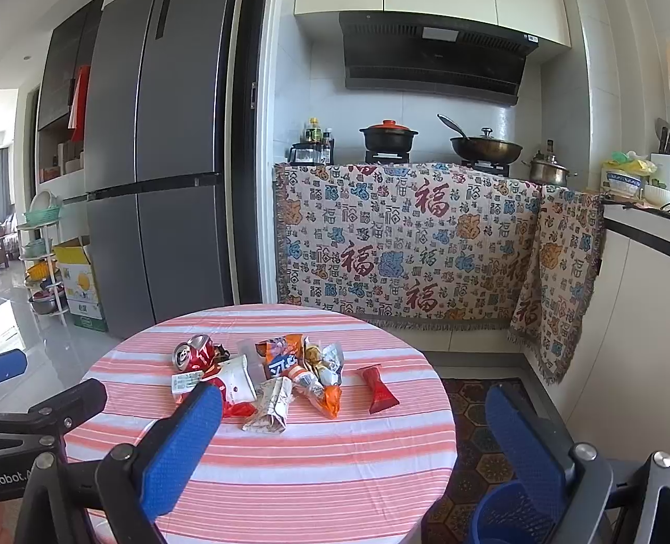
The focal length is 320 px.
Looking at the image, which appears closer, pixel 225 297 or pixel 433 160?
pixel 225 297

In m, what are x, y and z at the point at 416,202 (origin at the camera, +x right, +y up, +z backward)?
(0.274, 0.238, -1.055)

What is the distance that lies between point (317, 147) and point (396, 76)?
587 millimetres

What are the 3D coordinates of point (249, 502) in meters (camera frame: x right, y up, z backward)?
(-0.104, -0.261, -0.291)

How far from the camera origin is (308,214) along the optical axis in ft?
3.758

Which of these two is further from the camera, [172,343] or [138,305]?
[138,305]

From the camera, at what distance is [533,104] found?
4.435ft

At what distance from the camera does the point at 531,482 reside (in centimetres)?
6.7

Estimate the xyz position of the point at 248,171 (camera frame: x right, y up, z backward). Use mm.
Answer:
(-307, 356, -1077)

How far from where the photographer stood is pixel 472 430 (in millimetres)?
926

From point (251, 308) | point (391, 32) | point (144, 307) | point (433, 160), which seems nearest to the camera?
point (251, 308)

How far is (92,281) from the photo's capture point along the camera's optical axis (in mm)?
1480

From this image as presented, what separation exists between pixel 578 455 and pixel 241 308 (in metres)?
0.794

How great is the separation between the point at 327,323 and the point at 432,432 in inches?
14.87

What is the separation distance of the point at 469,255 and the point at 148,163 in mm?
1331

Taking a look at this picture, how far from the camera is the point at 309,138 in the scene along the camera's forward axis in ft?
4.877

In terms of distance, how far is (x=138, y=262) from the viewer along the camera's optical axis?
1.305m

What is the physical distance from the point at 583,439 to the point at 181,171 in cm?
166.8

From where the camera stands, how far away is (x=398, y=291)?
1171 millimetres

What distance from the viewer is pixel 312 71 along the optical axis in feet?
4.976

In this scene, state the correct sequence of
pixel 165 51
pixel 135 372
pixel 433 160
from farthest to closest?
1. pixel 433 160
2. pixel 165 51
3. pixel 135 372

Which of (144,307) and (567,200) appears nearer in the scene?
(567,200)

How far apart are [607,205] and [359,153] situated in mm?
1251
